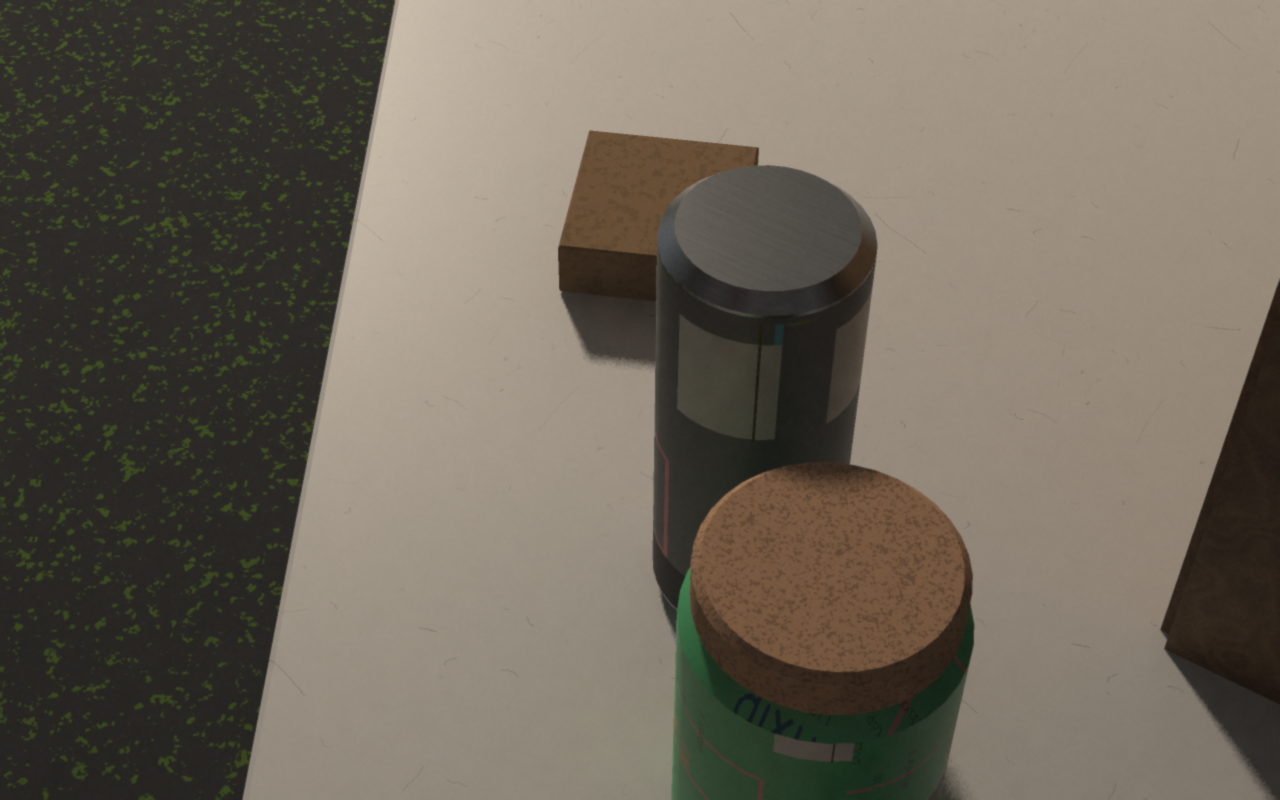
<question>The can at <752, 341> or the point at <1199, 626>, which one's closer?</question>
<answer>The can at <752, 341>.</answer>
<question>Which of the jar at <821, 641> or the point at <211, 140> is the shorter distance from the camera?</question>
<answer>The jar at <821, 641>.</answer>
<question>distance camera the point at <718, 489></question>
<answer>Approximately 49.7 centimetres.</answer>
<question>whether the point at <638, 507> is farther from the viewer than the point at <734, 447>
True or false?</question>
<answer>True.</answer>
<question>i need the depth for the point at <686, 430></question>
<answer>Approximately 48.9 centimetres.</answer>
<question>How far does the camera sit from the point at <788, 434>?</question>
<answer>Approximately 47.9 centimetres.</answer>
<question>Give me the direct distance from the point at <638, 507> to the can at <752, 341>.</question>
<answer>Approximately 13.4 centimetres.</answer>
